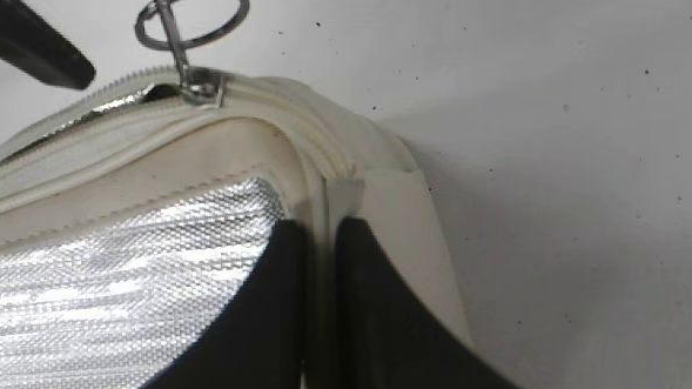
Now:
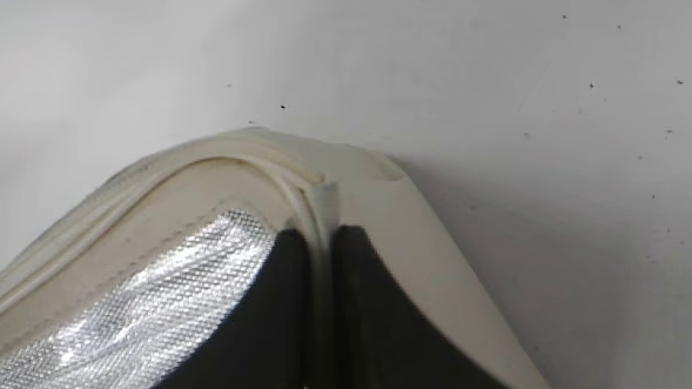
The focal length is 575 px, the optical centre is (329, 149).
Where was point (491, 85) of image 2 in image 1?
[572, 72]
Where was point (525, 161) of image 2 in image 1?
[585, 162]
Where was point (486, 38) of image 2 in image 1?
[581, 20]
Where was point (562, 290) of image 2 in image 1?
[584, 303]
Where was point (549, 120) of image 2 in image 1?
[623, 125]
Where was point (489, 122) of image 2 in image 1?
[557, 111]
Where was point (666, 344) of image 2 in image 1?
[677, 384]
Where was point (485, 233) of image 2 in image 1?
[520, 225]
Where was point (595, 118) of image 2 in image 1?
[674, 135]
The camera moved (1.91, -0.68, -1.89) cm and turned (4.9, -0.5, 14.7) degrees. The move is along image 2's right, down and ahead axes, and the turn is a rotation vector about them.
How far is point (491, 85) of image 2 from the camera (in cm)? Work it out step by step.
Match in image 1: (572, 72)
Lens distortion: small
Corrected for the turn = (572, 72) rotated by (-4.9, 0.5, -14.7) degrees = (554, 62)
Disparity in x = 554 - 491 = 63 px
Pixels from centre = 554 - 329 = 225 px
Depth = (focal length * move right - pixels from centre * move ahead) / disparity = (575 * 1.91 - 225 * (-1.89)) / 63 = (1098.25 - (-425.25)) / 63 = 1523.5 / 63 = 24.2 cm
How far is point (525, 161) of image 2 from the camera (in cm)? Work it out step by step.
Match in image 1: (585, 162)
Lens distortion: small
Corrected for the turn = (585, 162) rotated by (-4.9, 0.5, -14.7) degrees = (592, 144)
Disparity in x = 592 - 525 = 67 px
Pixels from centre = 592 - 329 = 263 px
Depth = (focal length * move right - pixels from centre * move ahead) / disparity = (575 * 1.91 - 263 * (-1.89)) / 67 = (1098.25 - (-497.07)) / 67 = 1595.32 / 67 = 23.8 cm
